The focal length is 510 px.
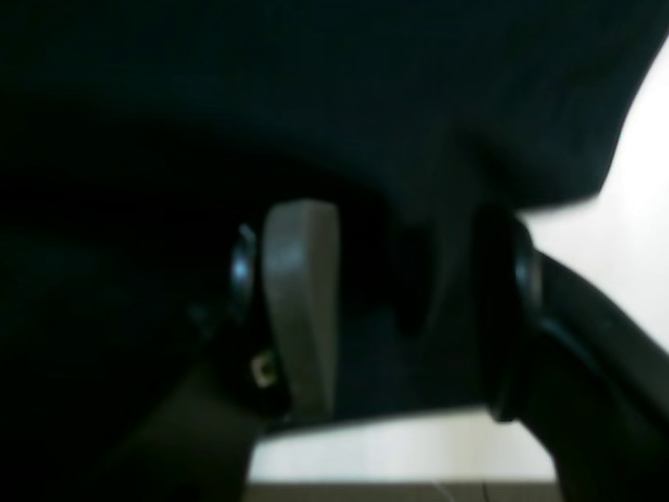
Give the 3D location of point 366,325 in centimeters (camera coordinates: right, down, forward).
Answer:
(1.0, 2.2, 15.2)

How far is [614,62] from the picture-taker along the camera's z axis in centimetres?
16.4

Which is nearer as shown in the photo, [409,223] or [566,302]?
[566,302]

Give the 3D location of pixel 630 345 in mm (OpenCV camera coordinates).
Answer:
(41, 13, 65)

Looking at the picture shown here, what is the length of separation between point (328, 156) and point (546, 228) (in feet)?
0.249

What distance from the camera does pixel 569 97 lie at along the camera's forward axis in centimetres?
16.0

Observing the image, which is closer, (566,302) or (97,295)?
(566,302)

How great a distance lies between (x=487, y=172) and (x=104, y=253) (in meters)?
0.113

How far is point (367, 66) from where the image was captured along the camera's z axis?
0.501ft

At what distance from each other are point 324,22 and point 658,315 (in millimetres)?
150

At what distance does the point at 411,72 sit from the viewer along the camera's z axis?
6.00 inches

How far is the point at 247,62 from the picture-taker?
5.95 inches

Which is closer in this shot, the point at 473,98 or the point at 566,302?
the point at 566,302

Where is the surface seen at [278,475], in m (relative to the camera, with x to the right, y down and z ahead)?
(-0.017, 0.070, 0.159)

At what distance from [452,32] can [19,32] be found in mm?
118

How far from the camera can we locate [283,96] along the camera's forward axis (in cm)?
15.0

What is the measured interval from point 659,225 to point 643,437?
14.1 cm

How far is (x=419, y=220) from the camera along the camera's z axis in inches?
5.81

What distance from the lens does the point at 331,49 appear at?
0.153 metres

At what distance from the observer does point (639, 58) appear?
16.4 centimetres

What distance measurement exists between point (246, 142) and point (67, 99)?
47 mm
